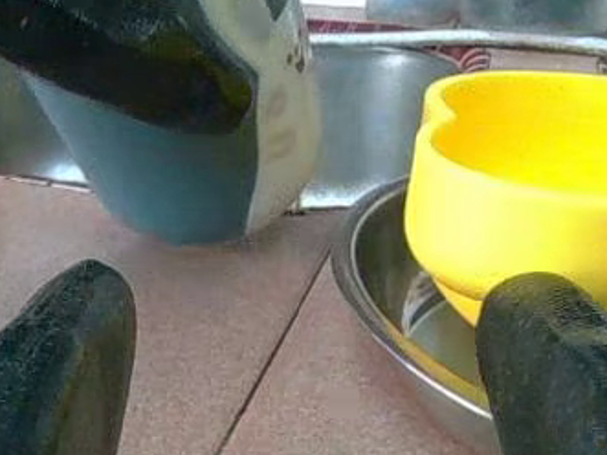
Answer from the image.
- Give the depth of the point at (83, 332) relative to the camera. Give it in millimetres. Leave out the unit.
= 78
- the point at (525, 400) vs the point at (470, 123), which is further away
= point at (470, 123)
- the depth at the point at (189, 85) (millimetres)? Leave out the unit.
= 156
